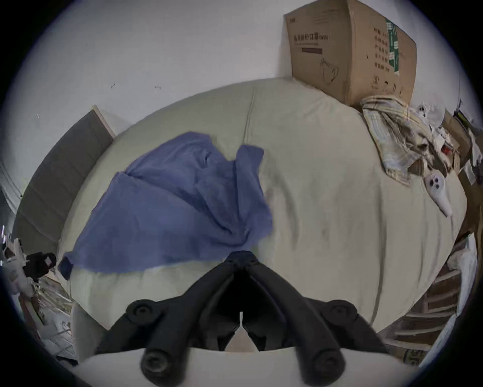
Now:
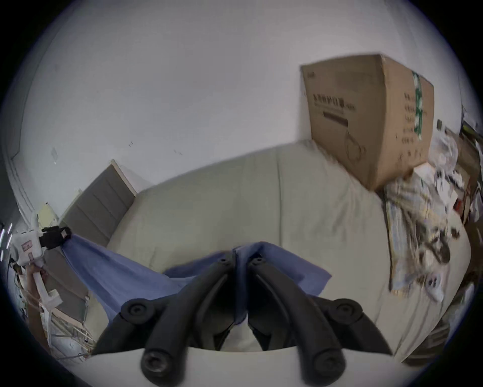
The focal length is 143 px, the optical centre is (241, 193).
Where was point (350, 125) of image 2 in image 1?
[324, 52]
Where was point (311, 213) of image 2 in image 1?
[282, 108]
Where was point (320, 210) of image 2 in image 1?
[292, 107]
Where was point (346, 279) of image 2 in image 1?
[326, 152]
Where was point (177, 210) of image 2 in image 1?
[151, 129]
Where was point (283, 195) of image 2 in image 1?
[255, 101]
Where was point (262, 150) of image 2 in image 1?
[241, 82]
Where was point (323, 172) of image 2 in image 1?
[299, 91]
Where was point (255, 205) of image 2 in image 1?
[226, 108]
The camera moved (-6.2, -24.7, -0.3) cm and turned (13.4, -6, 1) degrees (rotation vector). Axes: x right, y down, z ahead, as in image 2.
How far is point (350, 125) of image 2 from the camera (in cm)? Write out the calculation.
In image 1: (324, 52)
Lens distortion: too large to triangulate
Depth by eye ≈ 43.4 cm
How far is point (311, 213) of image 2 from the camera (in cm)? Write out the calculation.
In image 1: (282, 108)
Lens distortion: too large to triangulate
Depth by eye ≈ 44.5 cm
